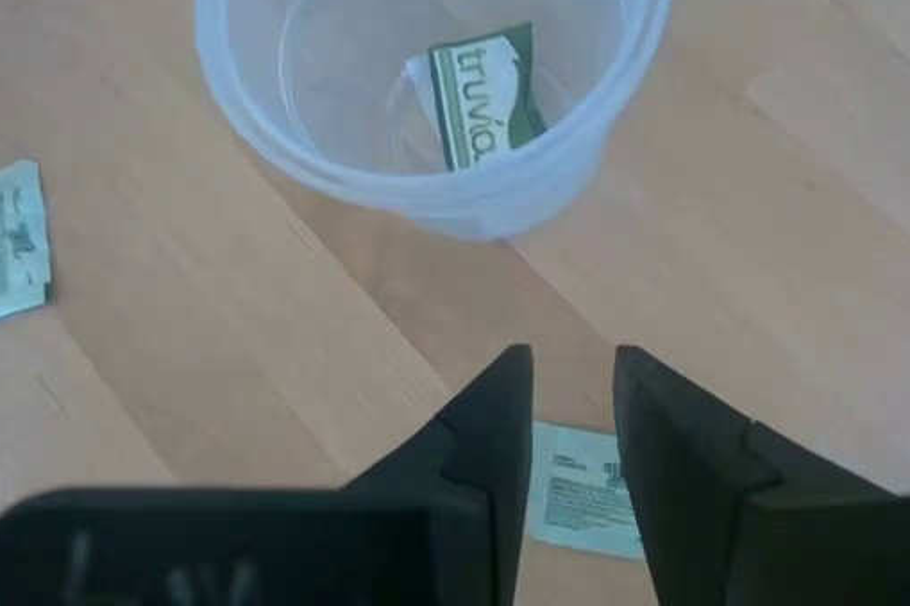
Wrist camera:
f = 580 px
Q: Would you say my fingertips are to the right of the green-and-white Truvia sachet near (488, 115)?
A: Yep
Q: Which way in the frame, right or left, does the round cup need to be nudged to align with the gripper?
A: Right
Q: Would the fingertips overshoot the green-and-white Truvia sachet if the gripper advanced 30cm?
A: Yep
